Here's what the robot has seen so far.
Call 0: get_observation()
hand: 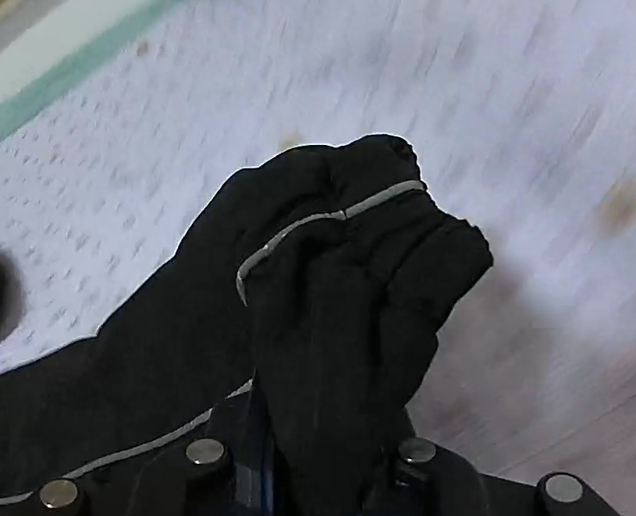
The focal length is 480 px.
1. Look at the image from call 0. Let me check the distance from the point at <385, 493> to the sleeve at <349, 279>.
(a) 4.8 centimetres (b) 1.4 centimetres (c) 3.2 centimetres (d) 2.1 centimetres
a
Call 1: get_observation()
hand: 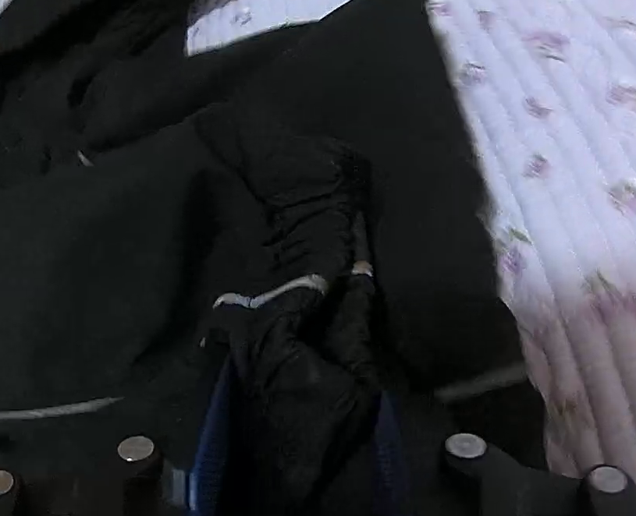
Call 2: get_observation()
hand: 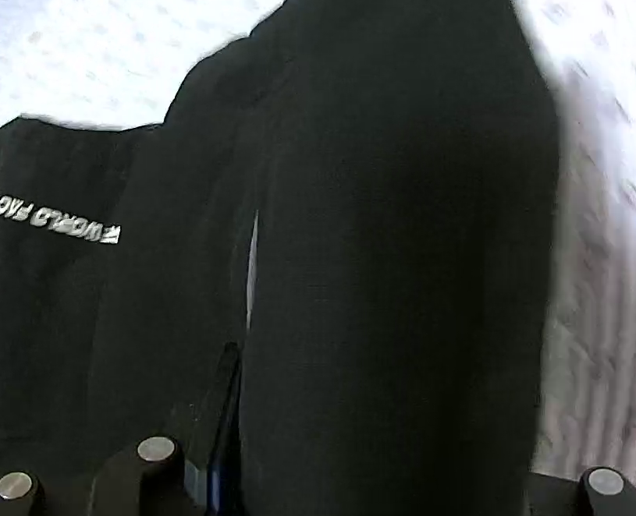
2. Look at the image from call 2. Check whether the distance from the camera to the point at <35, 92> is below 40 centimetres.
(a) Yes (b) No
b
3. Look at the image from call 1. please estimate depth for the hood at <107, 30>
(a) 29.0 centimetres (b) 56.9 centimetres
a
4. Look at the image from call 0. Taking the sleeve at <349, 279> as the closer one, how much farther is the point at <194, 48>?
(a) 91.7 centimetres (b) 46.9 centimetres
b
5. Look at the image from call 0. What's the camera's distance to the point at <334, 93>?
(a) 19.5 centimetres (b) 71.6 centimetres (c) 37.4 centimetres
c
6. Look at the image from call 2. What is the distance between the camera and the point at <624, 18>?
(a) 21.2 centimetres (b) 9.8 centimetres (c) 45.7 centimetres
a
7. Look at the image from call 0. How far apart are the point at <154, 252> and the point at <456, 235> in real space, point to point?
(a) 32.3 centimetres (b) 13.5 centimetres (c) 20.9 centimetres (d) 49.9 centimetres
a
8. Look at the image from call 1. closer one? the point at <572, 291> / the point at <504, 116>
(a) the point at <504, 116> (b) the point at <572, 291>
b
